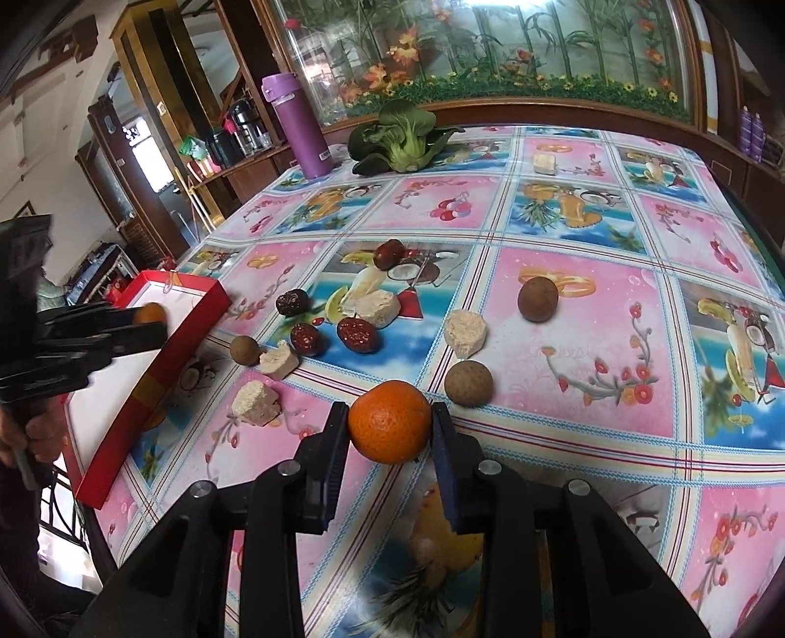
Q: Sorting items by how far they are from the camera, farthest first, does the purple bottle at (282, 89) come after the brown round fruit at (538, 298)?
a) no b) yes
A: a
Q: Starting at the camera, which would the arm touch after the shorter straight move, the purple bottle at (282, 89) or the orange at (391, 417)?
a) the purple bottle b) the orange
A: b
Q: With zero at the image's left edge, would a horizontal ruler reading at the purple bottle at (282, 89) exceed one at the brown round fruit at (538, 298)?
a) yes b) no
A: b
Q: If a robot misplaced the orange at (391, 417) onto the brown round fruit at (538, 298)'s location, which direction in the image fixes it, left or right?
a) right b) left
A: b
